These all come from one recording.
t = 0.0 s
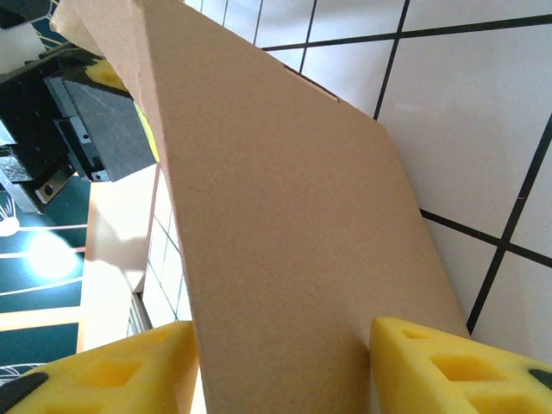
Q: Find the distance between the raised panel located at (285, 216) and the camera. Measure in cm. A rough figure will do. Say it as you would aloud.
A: nine centimetres
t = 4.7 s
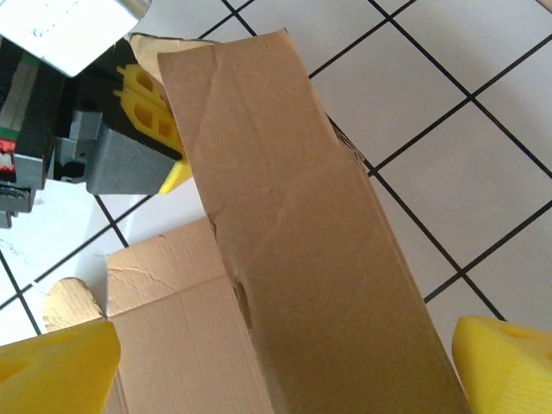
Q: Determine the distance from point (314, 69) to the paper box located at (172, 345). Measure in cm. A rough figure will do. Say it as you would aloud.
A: twenty-six centimetres
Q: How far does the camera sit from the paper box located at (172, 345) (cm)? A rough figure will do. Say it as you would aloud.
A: twenty-six centimetres
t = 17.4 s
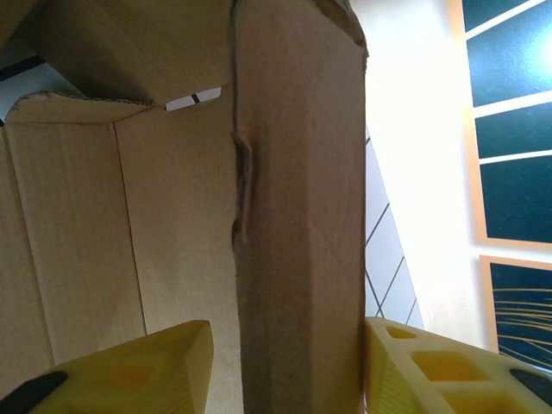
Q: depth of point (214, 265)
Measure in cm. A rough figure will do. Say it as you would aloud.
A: fifteen centimetres
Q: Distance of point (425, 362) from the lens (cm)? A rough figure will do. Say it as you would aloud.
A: seven centimetres
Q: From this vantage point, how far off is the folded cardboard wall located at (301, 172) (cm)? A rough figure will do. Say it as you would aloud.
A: six centimetres
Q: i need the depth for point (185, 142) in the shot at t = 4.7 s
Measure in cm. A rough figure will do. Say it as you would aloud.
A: eleven centimetres
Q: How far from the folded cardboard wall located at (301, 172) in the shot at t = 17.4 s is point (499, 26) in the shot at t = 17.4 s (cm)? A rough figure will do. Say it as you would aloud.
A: thirty-one centimetres
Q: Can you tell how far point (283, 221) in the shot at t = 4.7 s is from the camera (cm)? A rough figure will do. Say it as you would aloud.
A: ten centimetres
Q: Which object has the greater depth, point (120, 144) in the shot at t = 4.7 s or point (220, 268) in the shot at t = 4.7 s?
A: point (220, 268) in the shot at t = 4.7 s
